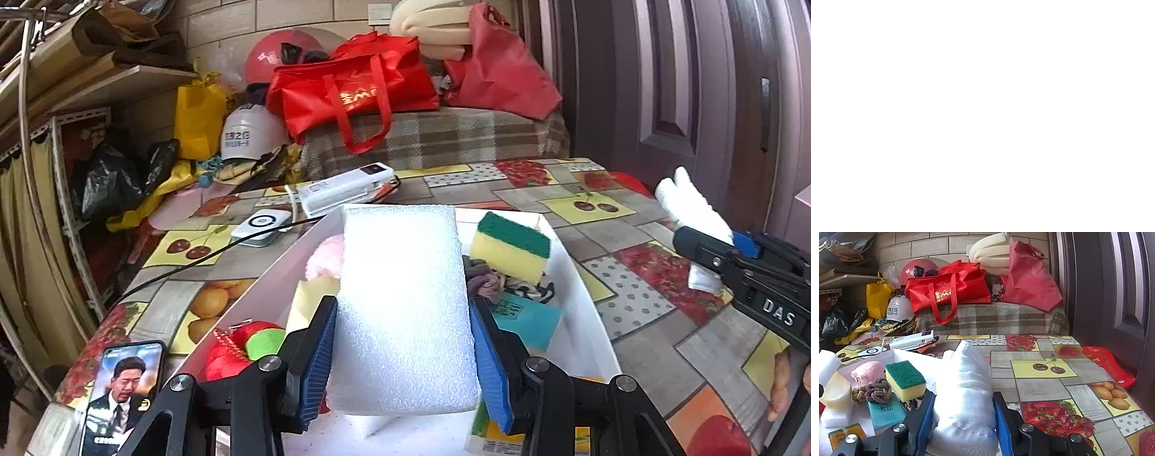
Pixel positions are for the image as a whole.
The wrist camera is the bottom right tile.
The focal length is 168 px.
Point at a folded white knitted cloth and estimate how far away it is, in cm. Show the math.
Position in the image: (967, 399)
Endpoints: (937, 398), (994, 407)
Size in pixels = √((994 − 937)² + (407 − 398)²) = 58 px
Real size ≈ 3.6 cm
Distance from the camera = focal length × real size / size in pixels = 168 × 3.6 / 58 = 10.4 cm
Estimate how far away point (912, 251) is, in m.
0.977
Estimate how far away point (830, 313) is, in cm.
83.2
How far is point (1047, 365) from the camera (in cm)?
39.2
